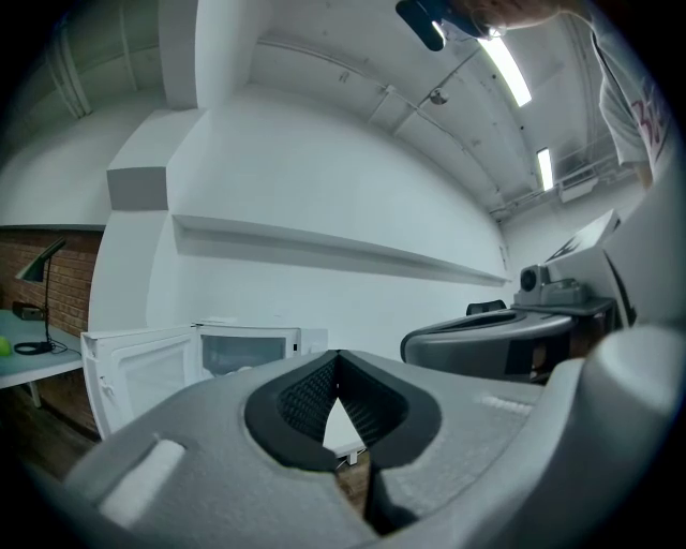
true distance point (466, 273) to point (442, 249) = 853 mm
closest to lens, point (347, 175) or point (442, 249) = point (347, 175)
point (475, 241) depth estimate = 1896 mm
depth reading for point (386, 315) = 1127 mm
